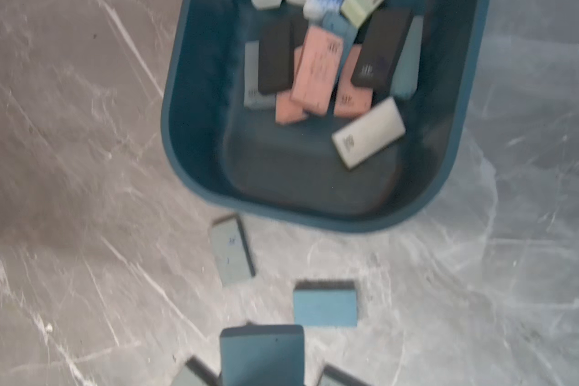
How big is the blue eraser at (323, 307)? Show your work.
Real size ≈ 4.4 cm
Edge pixels: (294, 307), (356, 307)
Size in the image = 356 - 294 = 62 px
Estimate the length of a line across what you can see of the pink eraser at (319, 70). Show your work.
Real size ≈ 2.5 cm
Edge pixels: (298, 65), (336, 75)
Size in the image = √((336 - 298)² + (75 - 65)²) = 39 px
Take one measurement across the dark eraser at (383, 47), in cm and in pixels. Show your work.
Real size ≈ 2.5 cm
Edge pixels: (364, 41), (400, 53)
Size in the image = √((400 - 364)² + (53 - 41)²) = 38 px
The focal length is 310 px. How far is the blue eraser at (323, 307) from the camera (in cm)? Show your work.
Distance = focal length × real size / size in the image = 310 × 4.4 / 62 = 22.0 cm
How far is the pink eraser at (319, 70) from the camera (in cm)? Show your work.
Distance = focal length × real size / size in the image = 310 × 2.5 / 39 = 19.9 cm
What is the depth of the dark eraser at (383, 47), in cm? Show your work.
Distance = focal length × real size / size in the image = 310 × 2.5 / 38 = 20.4 cm
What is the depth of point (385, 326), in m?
0.218
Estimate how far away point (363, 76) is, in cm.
20.1
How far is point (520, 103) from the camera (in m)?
0.205
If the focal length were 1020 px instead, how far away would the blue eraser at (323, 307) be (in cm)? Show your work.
Distance = focal length × real size / size in the image = 1020 × 4.4 / 62 = 72.4 cm
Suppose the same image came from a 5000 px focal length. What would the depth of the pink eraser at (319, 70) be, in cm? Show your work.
Distance = focal length × real size / size in the image = 5000 × 2.5 / 39 = 320.5 cm
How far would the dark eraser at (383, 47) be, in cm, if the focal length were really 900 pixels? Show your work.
Distance = focal length × real size / size in the image = 900 × 2.5 / 38 = 59.2 cm
